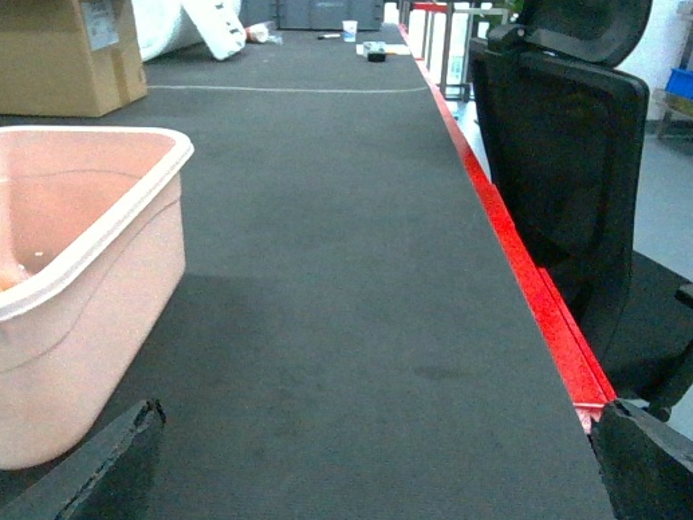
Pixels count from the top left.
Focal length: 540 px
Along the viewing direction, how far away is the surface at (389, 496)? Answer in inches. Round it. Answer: It's about 13 inches away.
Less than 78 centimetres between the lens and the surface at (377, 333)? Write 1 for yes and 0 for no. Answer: 1
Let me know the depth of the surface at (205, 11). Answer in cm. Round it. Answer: 183 centimetres, roughly.
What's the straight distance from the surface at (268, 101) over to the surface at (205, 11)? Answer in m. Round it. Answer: Estimated: 0.72 metres.
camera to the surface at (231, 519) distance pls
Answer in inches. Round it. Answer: Maybe 12 inches.
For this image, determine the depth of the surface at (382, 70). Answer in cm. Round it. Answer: Estimated at 173 centimetres.
